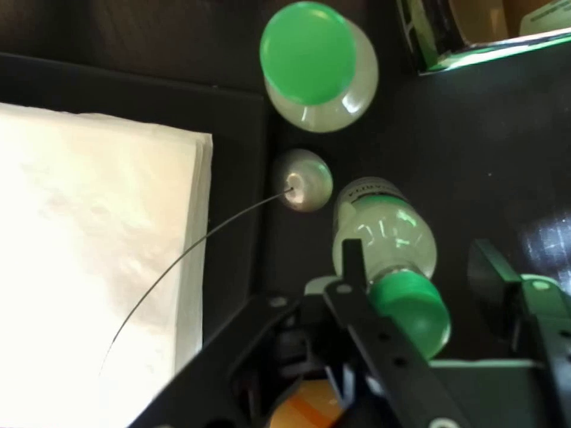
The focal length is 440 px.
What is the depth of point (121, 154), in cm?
20.6
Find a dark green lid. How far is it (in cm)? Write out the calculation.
Pixel: (306, 40)
Endpoints: (260, 53), (355, 53)
Span in the image = 355 - 260 = 95 px
Actual span ≈ 2.5 cm
Depth = focal length · actual span / span in the image = 440 · 2.5 / 95 = 11.6 cm
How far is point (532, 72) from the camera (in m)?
0.27
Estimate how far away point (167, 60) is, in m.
0.27
